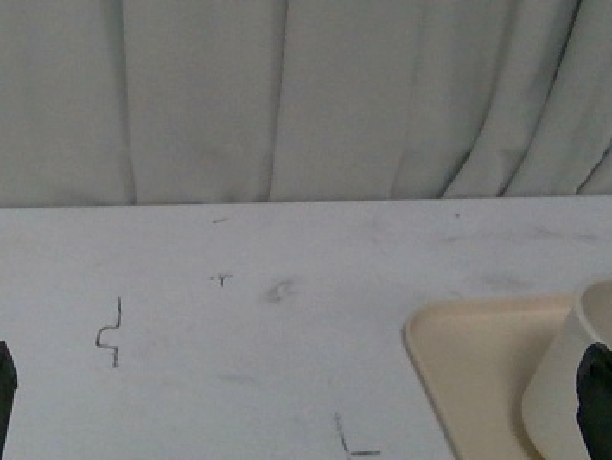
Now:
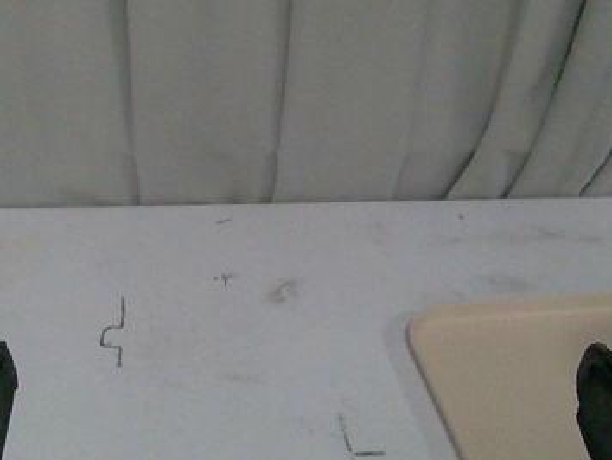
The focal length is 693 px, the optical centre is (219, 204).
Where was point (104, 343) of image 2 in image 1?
[100, 343]
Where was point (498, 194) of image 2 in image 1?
[495, 193]
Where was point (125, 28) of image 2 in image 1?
[120, 27]
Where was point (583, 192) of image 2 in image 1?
[579, 191]
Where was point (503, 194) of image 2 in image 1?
[500, 193]
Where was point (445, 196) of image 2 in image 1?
[441, 194]
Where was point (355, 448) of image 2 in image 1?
[351, 448]
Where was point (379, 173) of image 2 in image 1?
[376, 172]
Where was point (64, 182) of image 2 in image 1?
[60, 182]
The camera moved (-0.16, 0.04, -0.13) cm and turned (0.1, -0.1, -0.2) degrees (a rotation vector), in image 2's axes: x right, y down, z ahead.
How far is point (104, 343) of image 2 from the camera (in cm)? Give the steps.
Match in image 1: (100, 343)
Lens distortion: small
With the camera's turn undone = (100, 343) rotated by (-0.1, 0.1, 0.2) degrees = (101, 344)
Parallax in x = 101 - 104 = -3 px, too small to triangulate
Depth ~ 47.4 cm
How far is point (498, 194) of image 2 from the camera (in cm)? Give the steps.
Match in image 1: (495, 193)
Lens distortion: small
With the camera's turn undone = (495, 193) rotated by (-0.1, 0.1, 0.2) degrees = (496, 195)
Parallax in x = 496 - 498 = -2 px, too small to triangulate
Depth ~ 63.9 cm
